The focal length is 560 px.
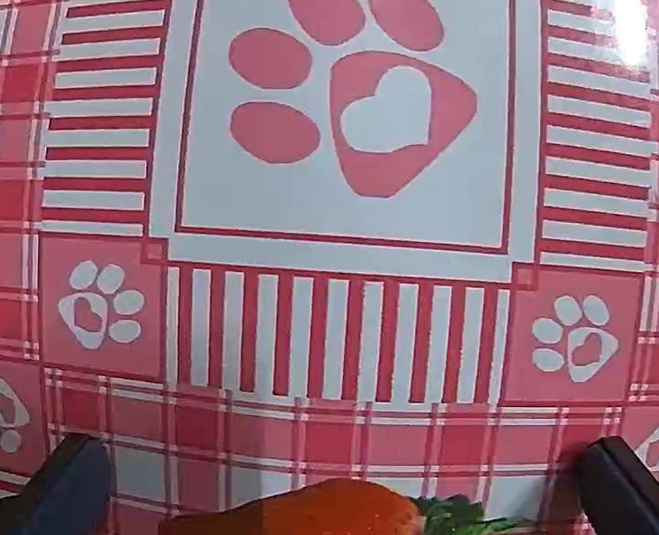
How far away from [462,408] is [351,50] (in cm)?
7.4

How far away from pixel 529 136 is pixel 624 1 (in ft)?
0.137

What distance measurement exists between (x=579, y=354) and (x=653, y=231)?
3.1 centimetres

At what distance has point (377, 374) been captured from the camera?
10.7 centimetres

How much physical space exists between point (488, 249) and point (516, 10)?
0.166ft

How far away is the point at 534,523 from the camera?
0.358 feet

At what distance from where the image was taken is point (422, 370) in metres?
0.107

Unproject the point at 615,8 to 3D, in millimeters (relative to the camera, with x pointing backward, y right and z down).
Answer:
(-102, 62, -57)

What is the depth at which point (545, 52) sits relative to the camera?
103 mm

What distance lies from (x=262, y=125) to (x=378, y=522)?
84mm

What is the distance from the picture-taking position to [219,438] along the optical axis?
10.8 cm

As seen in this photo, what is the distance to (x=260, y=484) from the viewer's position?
0.356ft

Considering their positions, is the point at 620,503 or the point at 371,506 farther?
the point at 371,506

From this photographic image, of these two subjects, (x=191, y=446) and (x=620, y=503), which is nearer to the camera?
(x=620, y=503)

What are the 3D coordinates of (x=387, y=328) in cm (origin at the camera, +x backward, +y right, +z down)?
(-10.7, 1.1, 1.2)

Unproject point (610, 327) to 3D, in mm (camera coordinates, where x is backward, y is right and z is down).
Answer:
(-106, 59, 12)

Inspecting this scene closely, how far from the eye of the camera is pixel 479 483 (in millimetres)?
109

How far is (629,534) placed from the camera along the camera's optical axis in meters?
0.080

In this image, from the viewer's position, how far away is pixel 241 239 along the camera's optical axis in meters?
0.106

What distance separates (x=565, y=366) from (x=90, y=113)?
11.2 centimetres
